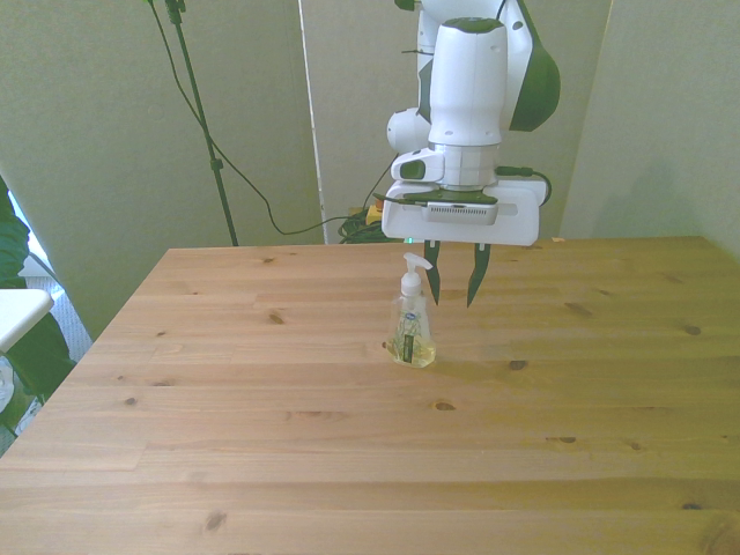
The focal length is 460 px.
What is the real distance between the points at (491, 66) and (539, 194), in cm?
16.2
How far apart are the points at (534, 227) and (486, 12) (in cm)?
34.2
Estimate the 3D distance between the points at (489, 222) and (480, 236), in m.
0.021
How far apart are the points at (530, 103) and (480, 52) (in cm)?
12.5
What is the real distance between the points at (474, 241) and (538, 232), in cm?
7.8
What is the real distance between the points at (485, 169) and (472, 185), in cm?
2.3
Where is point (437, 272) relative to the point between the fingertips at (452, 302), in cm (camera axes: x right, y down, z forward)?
-2.5, -4.2, -2.5
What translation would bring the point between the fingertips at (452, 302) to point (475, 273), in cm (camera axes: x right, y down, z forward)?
2.4, -4.0, -3.6
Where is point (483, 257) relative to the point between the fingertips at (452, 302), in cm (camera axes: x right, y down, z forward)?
3.2, -6.1, -4.8
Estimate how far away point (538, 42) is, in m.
0.597
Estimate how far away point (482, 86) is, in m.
0.486
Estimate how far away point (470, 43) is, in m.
0.474
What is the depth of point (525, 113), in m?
0.575
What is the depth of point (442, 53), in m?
0.492
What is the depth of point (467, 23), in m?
0.478
